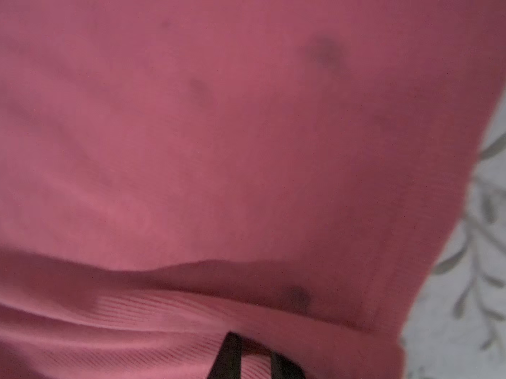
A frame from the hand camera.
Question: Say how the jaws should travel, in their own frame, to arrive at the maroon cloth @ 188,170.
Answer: 2.4 cm left, 6.2 cm up, 1.7 cm forward

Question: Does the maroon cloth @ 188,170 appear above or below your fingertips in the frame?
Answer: Above

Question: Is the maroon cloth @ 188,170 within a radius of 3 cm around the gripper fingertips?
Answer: No

